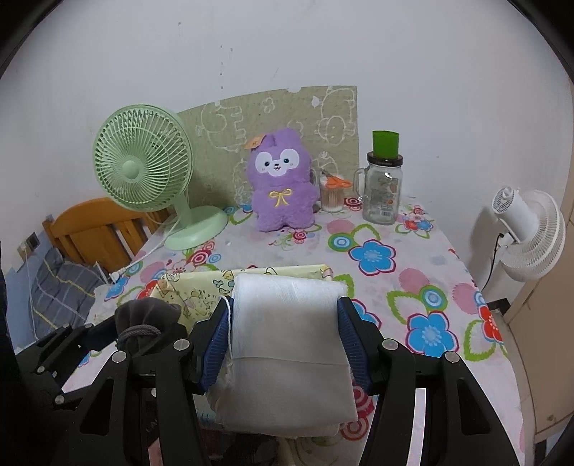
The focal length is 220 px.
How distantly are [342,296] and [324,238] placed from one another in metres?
0.303

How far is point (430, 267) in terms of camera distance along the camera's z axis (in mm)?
313

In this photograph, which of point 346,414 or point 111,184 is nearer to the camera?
point 346,414

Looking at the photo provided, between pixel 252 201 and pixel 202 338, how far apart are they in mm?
398

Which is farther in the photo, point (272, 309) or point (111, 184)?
point (111, 184)

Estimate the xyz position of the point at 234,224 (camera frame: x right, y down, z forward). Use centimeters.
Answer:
(-11.7, -4.9, 50.2)

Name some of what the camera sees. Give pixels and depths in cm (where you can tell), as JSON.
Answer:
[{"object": "white fan", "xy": [527, 229]}, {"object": "white padded pouch", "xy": [287, 343], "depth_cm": 10.1}, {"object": "grey pouch", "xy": [144, 323], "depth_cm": 12.0}]

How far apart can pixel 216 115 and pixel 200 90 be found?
8.1 cm

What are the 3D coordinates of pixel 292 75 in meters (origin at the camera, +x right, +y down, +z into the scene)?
(0.015, -0.372, 0.377)

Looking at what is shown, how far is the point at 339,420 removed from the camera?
0.084 meters

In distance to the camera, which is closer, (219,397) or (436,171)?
(219,397)

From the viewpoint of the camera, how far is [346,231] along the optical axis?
0.424 meters

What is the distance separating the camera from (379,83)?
0.363 meters

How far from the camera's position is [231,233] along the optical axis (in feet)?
1.559

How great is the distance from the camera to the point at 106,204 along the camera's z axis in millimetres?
562

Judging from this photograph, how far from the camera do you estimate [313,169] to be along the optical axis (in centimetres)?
51.1

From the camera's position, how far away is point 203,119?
447 mm

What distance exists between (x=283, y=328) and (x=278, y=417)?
0.046 meters
